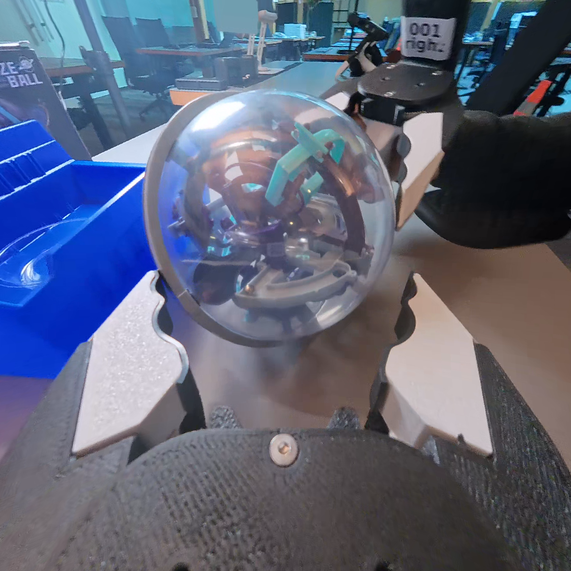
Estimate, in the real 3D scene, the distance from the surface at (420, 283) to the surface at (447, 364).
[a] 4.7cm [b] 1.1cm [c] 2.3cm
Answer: a
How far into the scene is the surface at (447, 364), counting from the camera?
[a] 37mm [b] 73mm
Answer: b
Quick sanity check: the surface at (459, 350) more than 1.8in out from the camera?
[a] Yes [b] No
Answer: a
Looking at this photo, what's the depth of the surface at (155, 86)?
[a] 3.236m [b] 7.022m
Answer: a
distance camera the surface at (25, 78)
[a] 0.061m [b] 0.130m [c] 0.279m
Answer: c
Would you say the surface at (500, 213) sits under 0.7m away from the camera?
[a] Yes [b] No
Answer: a
